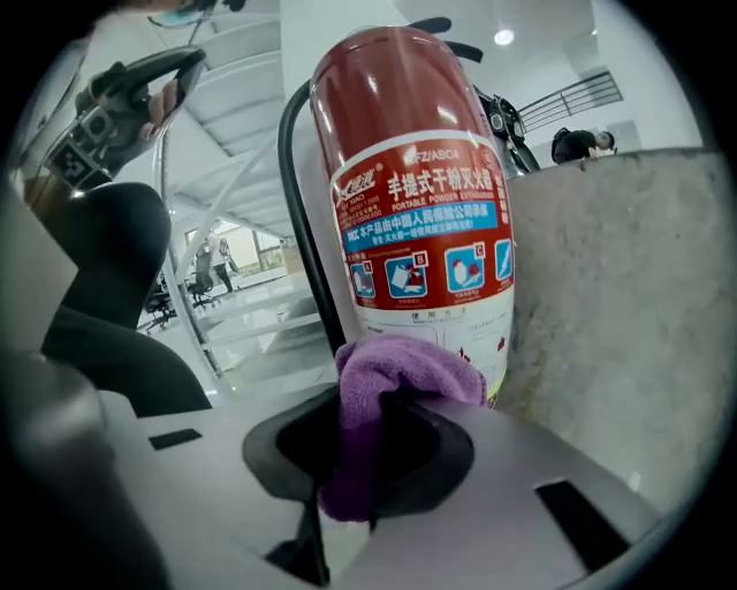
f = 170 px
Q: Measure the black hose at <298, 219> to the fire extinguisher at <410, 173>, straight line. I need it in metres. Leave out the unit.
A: 0.084
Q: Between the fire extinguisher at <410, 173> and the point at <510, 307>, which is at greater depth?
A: point at <510, 307>
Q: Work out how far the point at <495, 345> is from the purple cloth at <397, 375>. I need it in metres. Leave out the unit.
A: 0.059
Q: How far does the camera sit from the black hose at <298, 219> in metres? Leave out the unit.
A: 0.114
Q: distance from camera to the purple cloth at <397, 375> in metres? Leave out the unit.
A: 0.087
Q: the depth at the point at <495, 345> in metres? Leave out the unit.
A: 0.084
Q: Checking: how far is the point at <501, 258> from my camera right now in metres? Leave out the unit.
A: 0.072
